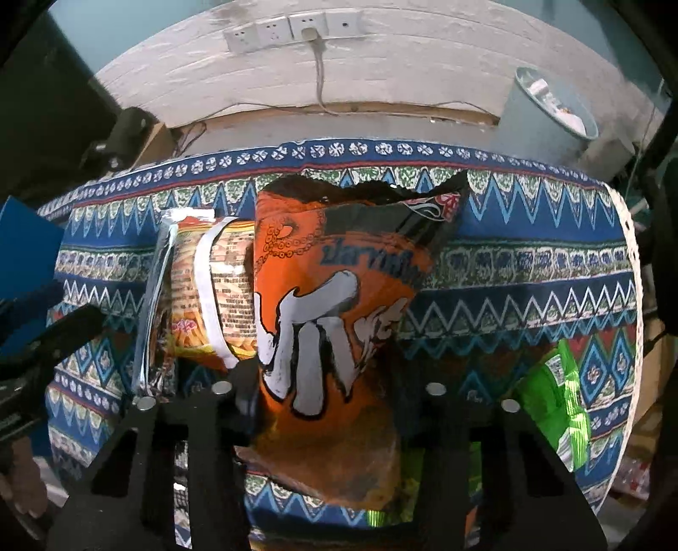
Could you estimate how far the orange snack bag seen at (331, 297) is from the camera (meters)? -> That's 0.08 m.
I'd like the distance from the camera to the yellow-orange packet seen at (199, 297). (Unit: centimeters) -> Close to 12 cm.
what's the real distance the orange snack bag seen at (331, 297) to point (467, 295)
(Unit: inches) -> My estimate is 4 in.
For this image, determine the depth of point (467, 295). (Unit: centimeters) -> Its depth is about 14 cm.
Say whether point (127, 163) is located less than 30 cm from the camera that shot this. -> No
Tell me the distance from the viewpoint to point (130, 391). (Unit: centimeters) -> Maybe 15 cm.
